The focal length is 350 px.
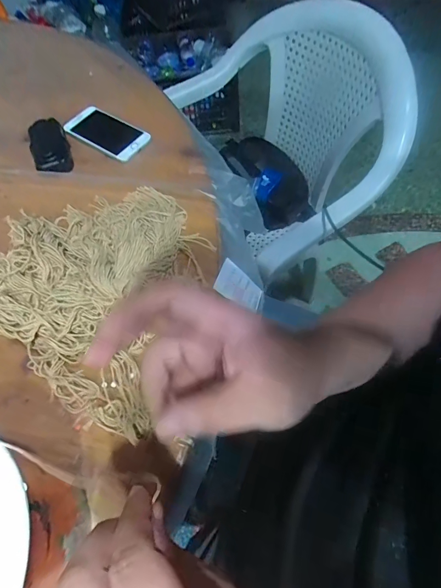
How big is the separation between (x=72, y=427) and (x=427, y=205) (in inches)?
59.17

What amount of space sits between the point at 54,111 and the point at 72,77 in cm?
7.6

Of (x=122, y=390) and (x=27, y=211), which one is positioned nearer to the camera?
(x=122, y=390)

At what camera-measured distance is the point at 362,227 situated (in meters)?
1.371

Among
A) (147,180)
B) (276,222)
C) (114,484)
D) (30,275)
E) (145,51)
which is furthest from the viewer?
(145,51)

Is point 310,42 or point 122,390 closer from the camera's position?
point 122,390

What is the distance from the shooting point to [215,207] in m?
0.459

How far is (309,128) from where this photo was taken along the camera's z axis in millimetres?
822

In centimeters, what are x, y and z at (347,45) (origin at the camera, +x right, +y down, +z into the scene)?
(23.2, -45.5, 64.9)

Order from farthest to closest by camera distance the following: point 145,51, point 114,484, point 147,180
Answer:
point 145,51 > point 147,180 > point 114,484

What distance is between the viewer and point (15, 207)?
482mm

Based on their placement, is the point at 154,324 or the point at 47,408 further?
the point at 47,408

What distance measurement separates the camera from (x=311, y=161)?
0.840 meters

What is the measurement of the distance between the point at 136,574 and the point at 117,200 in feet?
1.347

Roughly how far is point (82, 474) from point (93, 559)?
181mm

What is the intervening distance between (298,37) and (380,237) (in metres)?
0.851

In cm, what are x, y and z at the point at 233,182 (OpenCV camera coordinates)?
(1.8, -15.3, 48.9)

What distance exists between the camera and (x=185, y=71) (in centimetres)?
130.9

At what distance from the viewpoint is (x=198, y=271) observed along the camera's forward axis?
417mm

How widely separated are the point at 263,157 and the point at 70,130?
1.750 ft

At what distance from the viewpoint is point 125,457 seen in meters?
0.333

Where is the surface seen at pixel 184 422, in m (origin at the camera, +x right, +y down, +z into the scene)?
(-0.021, 0.075, 0.208)

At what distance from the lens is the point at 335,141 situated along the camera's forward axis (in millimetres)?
777
